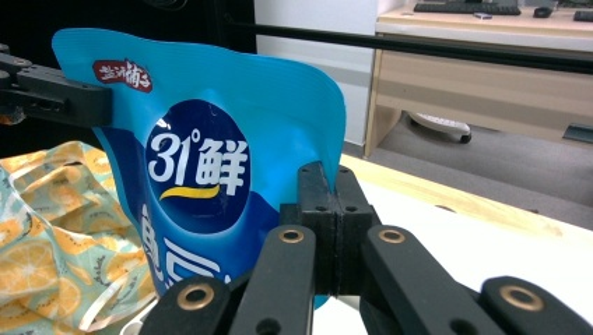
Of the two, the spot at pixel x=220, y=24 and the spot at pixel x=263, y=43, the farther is the spot at pixel x=263, y=43.
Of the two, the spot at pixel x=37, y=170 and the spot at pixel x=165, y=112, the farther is the spot at pixel x=37, y=170.
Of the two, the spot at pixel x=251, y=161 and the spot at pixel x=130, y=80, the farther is the spot at pixel x=130, y=80.
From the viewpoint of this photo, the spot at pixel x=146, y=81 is 16 centimeters away.
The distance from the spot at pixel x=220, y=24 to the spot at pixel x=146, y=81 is 144 centimeters.
